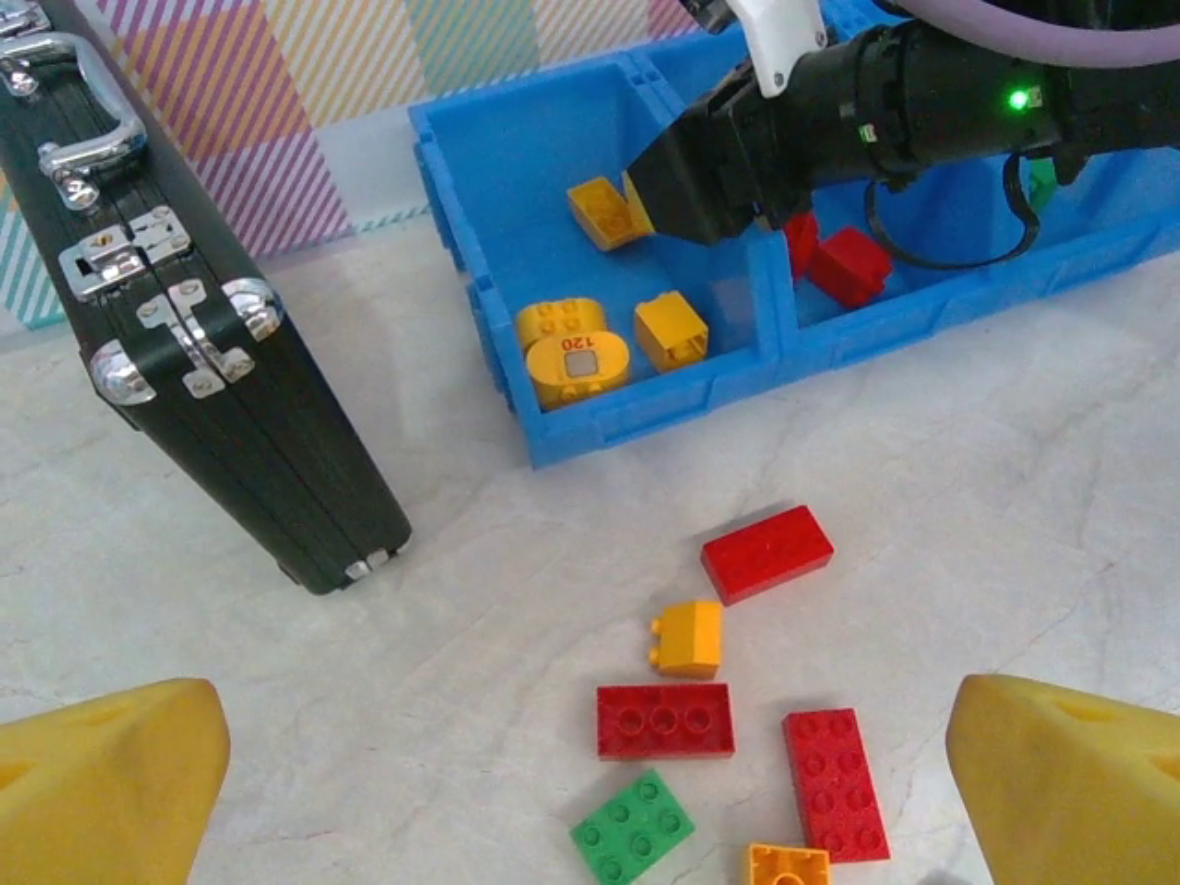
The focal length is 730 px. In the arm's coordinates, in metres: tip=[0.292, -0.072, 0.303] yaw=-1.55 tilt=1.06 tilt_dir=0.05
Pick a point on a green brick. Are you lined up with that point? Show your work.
Green brick: pixel (640, 825)
Going straight down, the gripper lands at: (618, 878)
Gap right in the picture ~ 0.011 m
Gap up in the picture ~ 0.019 m
Picture right, in the arm's axes = (cos(yaw), sin(yaw)) = (cos(-1.55), sin(-1.55)) = (0.021, -1.000)
Picture up, in the arm's axes = (-sin(yaw), cos(yaw)) = (1.000, 0.021)
Move = gap right * picture right + gap up * picture up = 0.011 * (0.021, -1.000) + 0.019 * (1.000, 0.021) = (0.019, -0.011) m
Target = tip + move = (0.292, -0.072) + (0.019, -0.011) = (0.311, -0.083) m
Length of the move = sqrt(0.019**2 + (-0.011)**2) = 0.022 m
Lined up (within 0.02 m)? 0.022 >= 0.02, so no
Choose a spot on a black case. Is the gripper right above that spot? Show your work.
Black case: pixel (190, 345)
Going straight down, the gripper lands at: (618, 878)
Gap right in the picture ~ -0.131 m
Gap up in the picture ~ 0.138 m
Picture right, in the arm's axes = (cos(yaw), sin(yaw)) = (cos(-1.55), sin(-1.55)) = (0.021, -1.000)
Picture up, in the arm's axes = (-sin(yaw), cos(yaw)) = (1.000, 0.021)
Move = gap right * picture right + gap up * picture up = -0.131 * (0.021, -1.000) + 0.138 * (1.000, 0.021) = (0.135, 0.134) m
Target = tip + move = (0.292, -0.072) + (0.135, 0.134) = (0.427, 0.062) m
Length of the move = sqrt(0.135**2 + 0.134**2) = 0.190 m
Lined up (within 0.02 m)? 0.190 >= 0.02, so no
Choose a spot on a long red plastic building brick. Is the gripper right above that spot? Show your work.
Long red plastic building brick: pixel (830, 764)
Going straight down, the gripper lands at: (618, 878)
Gap right in the picture ~ 0.100 m
Gap up in the picture ~ 0.043 m
Picture right, in the arm's axes = (cos(yaw), sin(yaw)) = (cos(-1.55), sin(-1.55)) = (0.021, -1.000)
Picture up, in the arm's axes = (-sin(yaw), cos(yaw)) = (1.000, 0.021)
Move = gap right * picture right + gap up * picture up = 0.100 * (0.021, -1.000) + 0.043 * (1.000, 0.021) = (0.045, -0.099) m
Target = tip + move = (0.292, -0.072) + (0.045, -0.099) = (0.337, -0.171) m
Length of the move = sqrt(0.045**2 + (-0.099)**2) = 0.109 m
Lined up (within 0.02 m)? 0.109 >= 0.02, so no
